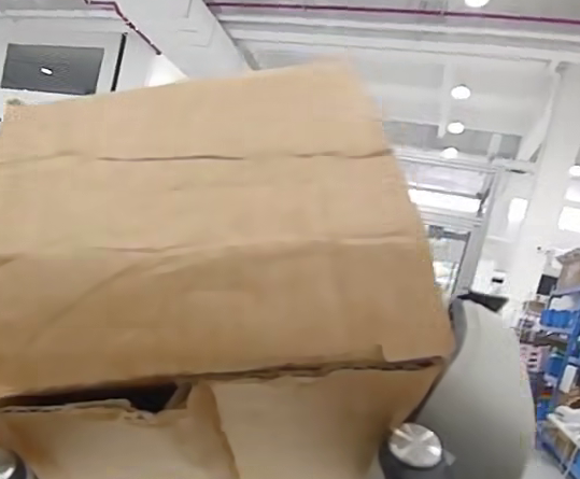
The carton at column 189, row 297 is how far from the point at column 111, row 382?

0.7 inches

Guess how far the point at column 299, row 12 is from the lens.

233.8 inches

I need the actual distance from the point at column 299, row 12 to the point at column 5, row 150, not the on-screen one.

247.6 inches

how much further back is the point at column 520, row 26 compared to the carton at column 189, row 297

207.7 inches

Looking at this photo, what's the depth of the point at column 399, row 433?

3.4 inches

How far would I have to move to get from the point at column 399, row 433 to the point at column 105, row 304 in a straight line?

2.1 inches

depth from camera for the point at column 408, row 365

3.2 inches

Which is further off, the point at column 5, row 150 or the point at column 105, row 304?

the point at column 5, row 150

